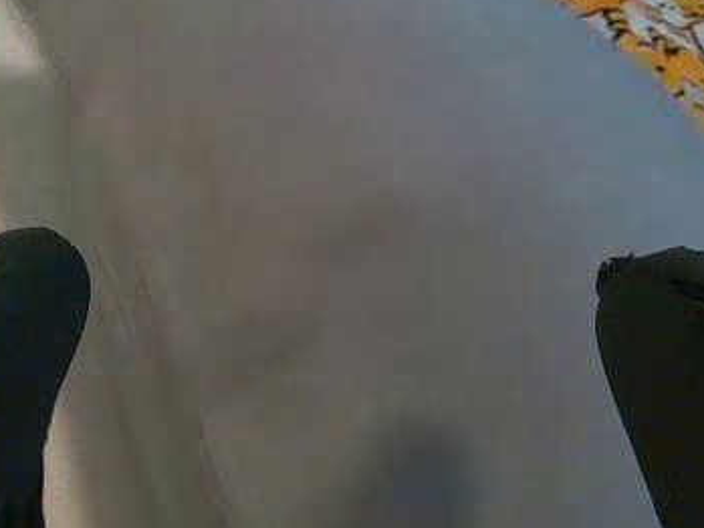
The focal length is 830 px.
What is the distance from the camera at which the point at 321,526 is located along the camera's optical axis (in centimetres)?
15.5

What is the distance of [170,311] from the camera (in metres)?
0.19

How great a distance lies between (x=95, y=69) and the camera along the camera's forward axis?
0.761 ft

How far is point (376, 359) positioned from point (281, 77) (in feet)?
0.28

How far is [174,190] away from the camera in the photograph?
0.20 metres

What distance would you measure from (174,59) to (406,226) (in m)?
0.09

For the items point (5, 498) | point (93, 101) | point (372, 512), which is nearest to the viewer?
point (5, 498)

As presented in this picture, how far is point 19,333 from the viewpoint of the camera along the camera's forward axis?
0.259 ft

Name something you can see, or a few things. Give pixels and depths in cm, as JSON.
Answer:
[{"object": "pillow", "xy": [384, 234], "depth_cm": 17.7}]

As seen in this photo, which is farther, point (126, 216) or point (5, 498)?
point (126, 216)

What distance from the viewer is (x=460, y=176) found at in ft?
0.62

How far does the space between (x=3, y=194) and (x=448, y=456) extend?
0.21 meters

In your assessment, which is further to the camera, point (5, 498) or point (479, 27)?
point (479, 27)

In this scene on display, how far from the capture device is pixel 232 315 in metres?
0.18

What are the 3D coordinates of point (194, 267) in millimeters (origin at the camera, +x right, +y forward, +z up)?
(-37, 192, -1)

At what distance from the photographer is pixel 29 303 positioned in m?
0.08

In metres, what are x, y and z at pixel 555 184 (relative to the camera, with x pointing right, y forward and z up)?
(0.046, 0.195, 0.018)

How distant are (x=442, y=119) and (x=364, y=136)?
20 mm
